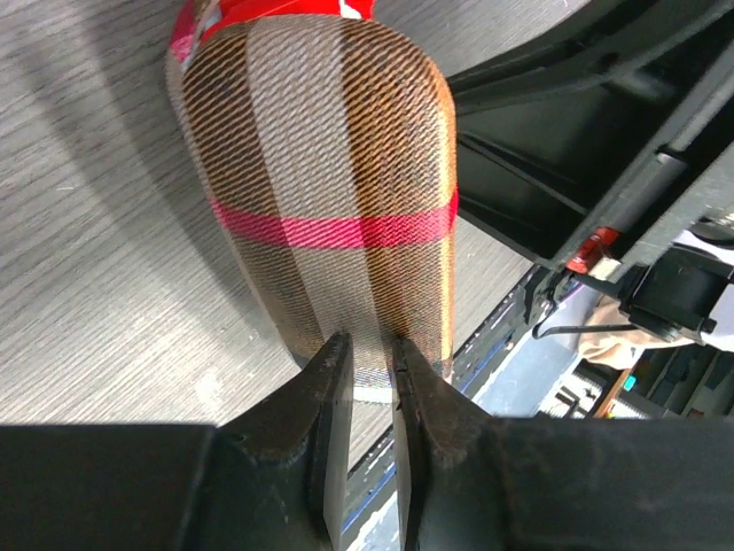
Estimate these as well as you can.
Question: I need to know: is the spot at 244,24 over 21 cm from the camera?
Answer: Nope.

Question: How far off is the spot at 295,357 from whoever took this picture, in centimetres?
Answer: It's roughly 16.2 cm from the lens.

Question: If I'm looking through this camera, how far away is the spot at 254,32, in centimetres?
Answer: Somewhere near 9.2 cm.

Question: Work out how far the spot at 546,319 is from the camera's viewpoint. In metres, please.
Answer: The camera is 0.559 m from the spot at 546,319.

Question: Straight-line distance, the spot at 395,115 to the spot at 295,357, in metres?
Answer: They're about 0.093 m apart.

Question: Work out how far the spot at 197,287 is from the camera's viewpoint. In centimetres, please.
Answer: It's roughly 17.3 cm from the lens.

